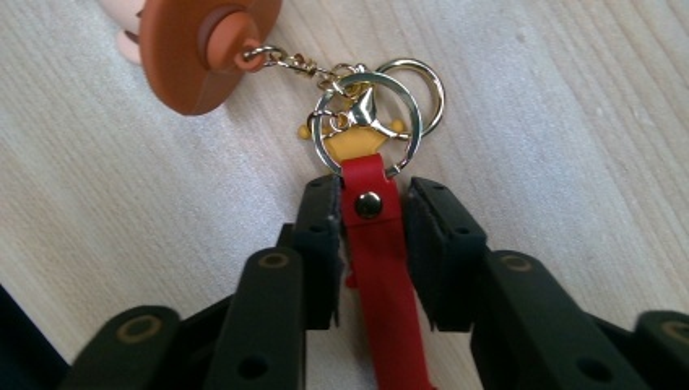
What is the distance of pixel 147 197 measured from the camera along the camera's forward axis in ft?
0.369

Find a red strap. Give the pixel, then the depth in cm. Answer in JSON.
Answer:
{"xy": [382, 268], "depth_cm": 9.9}

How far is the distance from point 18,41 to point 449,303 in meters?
0.140

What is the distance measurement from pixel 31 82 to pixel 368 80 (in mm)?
102

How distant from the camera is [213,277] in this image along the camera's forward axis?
0.118 meters

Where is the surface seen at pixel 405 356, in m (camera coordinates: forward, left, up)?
(0.117, -0.020, -0.054)

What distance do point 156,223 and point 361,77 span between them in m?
0.080

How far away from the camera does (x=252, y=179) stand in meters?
0.111

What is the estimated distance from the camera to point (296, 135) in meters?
0.109

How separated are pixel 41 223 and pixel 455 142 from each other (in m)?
0.136

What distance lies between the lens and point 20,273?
11.9 centimetres

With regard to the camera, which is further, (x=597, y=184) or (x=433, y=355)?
(x=433, y=355)

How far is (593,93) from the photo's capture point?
10.5cm

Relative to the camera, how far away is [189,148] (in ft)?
0.359

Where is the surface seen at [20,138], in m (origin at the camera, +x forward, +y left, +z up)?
(0.109, 0.101, 0.017)

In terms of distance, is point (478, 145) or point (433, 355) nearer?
point (478, 145)

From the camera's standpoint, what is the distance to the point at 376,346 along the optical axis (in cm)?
11.6
